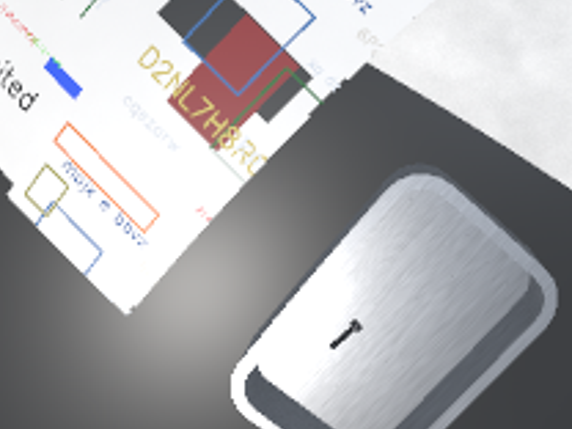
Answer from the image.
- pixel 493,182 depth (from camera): 0.27 m
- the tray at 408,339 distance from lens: 0.28 m
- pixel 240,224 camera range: 0.29 m
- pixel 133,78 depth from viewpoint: 0.28 m
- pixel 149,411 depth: 0.32 m
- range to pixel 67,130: 0.29 m
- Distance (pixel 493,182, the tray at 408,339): 0.08 m
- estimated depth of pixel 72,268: 0.31 m
